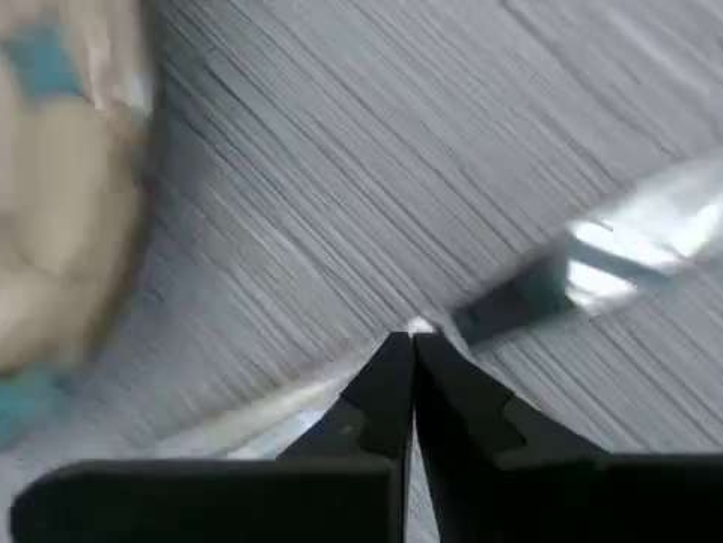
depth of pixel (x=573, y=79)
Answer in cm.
11.1cm.
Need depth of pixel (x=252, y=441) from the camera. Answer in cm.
13.8cm.
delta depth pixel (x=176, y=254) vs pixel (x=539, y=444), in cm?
8.1cm.
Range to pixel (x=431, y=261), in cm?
12.2cm.
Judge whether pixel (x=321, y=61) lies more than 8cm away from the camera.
Yes.
